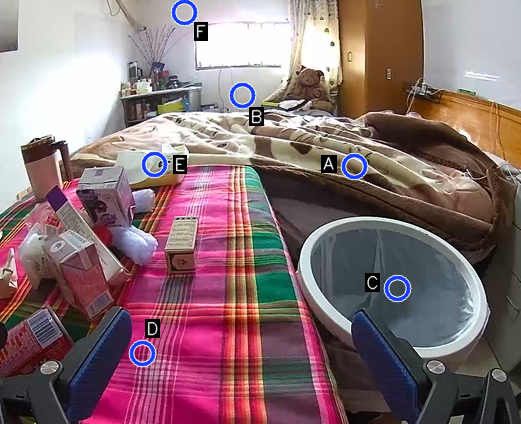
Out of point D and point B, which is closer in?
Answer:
point D
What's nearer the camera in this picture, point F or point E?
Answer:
point E
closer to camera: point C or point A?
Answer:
point C
